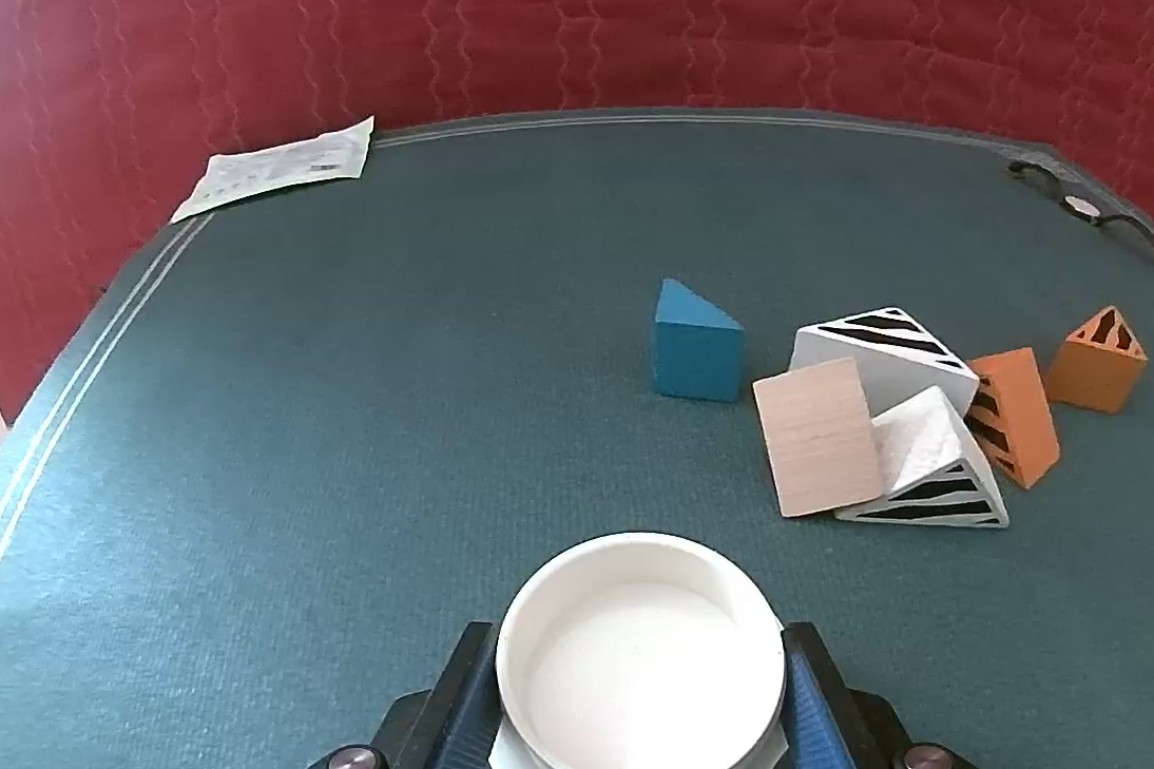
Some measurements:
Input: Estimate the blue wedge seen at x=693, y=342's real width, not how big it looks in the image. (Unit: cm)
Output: 2.8 cm
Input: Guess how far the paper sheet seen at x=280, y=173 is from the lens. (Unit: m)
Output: 0.358 m
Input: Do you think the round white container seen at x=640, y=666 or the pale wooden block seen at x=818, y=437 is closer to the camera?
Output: the round white container
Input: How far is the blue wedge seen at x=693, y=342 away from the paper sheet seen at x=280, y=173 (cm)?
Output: 34.9 cm
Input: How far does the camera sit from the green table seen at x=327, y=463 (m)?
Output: 0.186 m
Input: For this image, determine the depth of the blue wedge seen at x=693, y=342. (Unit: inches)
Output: 7.6 in
